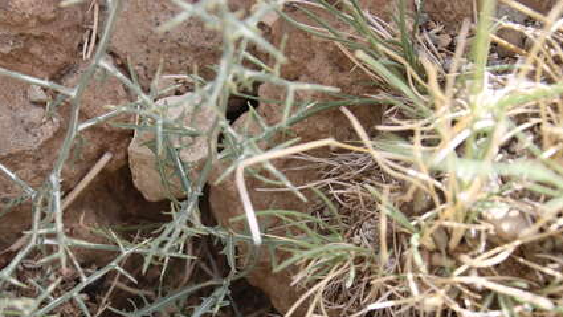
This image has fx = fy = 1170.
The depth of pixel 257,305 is 0.789 metres.
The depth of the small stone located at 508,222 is 0.576 metres.
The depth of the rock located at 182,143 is 0.666 metres.
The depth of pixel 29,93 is 0.684 metres.
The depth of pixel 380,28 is 0.657 metres.
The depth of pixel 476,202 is 0.577 metres.
